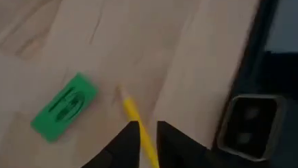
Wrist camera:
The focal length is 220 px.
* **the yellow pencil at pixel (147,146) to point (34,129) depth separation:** 2.3 cm
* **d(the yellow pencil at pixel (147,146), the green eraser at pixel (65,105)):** 7.0 cm
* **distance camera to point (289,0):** 21.8 cm
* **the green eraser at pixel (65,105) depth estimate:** 15.0 cm
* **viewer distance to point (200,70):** 18.8 cm
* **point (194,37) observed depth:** 18.8 cm
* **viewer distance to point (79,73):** 15.6 cm
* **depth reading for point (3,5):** 14.6 cm
